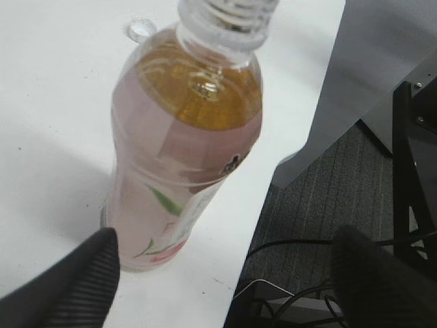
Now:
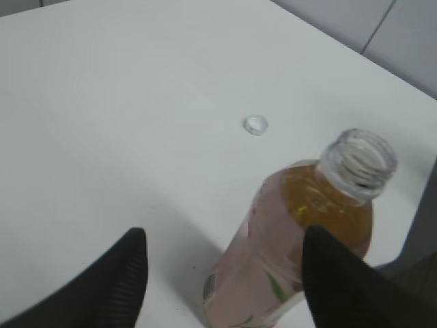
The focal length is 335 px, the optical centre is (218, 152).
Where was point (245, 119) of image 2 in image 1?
[128, 25]
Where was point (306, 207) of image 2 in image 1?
[171, 83]
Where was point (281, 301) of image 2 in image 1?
[176, 214]
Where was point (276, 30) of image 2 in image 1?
out of view
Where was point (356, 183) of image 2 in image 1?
[228, 25]
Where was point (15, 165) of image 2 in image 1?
out of view
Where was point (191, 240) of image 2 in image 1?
[79, 176]
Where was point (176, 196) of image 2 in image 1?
[49, 129]
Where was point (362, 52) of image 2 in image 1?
out of view
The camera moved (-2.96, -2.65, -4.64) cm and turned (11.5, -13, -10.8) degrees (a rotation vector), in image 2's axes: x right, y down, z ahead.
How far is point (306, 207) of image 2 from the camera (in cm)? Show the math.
In image 1: (171, 83)
Lens distortion: small
Corrected for the turn = (171, 83) rotated by (-11.5, 13, 10.8) degrees = (255, 151)
Parallax in y = 151 - 207 = -56 px
Pixels from centre = 151 - 152 = -1 px
Depth = (focal length * move down - pixels from centre * move ahead) / parallax = (335 * (-2.65) - (-1) * (-4.64)) / (-56) = (-887.75 - 4.64) / (-56) = -892.39 / (-56) = 15.9 cm
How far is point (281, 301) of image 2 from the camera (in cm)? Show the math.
In image 1: (176, 214)
Lens distortion: small
Corrected for the turn = (176, 214) rotated by (-11.5, 13, 10.8) degrees = (234, 284)
Parallax in x = 234 - 281 = -47 px
Pixels from centre = 234 - 218 = 16 px
Depth = (focal length * move right - pixels from centre * move ahead) / parallax = (335 * (-2.96) - 16 * (-4.64)) / (-47) = (-991.6 - (-74.24)) / (-47) = -917.36 / (-47) = 19.5 cm
